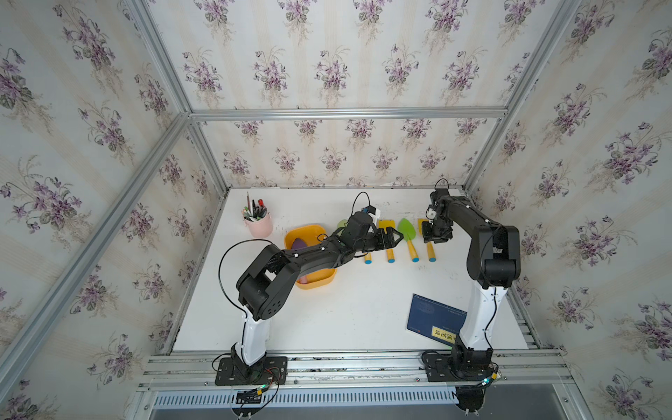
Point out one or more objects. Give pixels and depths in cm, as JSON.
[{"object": "blue book", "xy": [442, 322], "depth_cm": 83.6}, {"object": "pink pen cup", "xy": [256, 218], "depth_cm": 95.8}]
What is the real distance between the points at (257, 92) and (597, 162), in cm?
106.6
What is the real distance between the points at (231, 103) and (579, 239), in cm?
121.3
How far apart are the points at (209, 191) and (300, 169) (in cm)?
41.9
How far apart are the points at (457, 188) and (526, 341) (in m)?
0.691
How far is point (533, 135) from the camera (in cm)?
88.8
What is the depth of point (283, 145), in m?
1.098
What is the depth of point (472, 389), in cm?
71.9
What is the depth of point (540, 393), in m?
0.723
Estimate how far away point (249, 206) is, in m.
1.005
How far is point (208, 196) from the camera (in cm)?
113.9
